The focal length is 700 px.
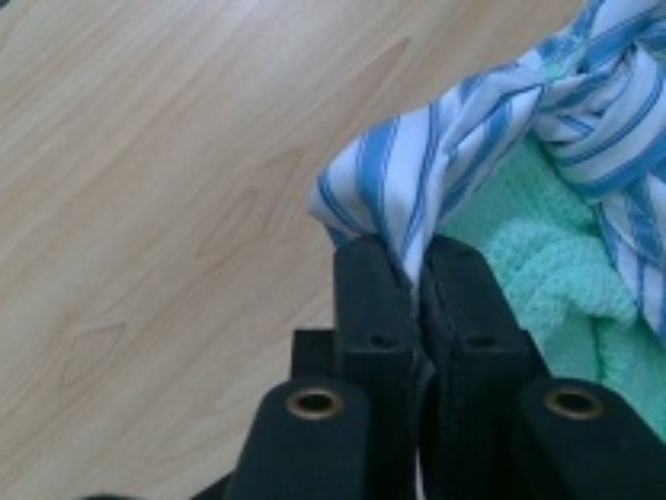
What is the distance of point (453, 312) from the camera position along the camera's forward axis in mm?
80

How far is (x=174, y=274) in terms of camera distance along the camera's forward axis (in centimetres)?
26.4

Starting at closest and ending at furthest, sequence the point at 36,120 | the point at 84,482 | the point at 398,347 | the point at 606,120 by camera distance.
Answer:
1. the point at 398,347
2. the point at 606,120
3. the point at 84,482
4. the point at 36,120

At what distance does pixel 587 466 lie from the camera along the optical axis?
0.197 ft

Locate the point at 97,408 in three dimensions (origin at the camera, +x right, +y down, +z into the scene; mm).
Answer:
(-83, 56, 243)

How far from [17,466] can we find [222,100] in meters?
0.164

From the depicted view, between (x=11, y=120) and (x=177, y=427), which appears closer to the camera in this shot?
(x=177, y=427)

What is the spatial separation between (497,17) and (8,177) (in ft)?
0.729

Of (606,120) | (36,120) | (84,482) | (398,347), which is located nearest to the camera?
(398,347)

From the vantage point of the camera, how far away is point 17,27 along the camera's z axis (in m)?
0.337

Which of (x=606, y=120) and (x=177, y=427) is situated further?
(x=177, y=427)

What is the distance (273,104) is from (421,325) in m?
0.219

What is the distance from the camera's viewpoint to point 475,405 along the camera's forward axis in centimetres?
7.4

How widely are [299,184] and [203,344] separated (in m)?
0.073

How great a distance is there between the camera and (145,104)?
30.4 cm

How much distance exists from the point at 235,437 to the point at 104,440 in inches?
1.83

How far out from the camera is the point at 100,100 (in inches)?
12.14

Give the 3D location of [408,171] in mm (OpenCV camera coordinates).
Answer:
(10, -10, 91)

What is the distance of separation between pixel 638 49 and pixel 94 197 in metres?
0.234

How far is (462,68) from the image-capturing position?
0.291 metres

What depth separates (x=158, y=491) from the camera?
22.8cm

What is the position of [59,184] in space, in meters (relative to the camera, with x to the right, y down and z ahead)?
(-0.115, -0.028, 0.290)

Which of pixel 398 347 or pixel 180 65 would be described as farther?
pixel 180 65
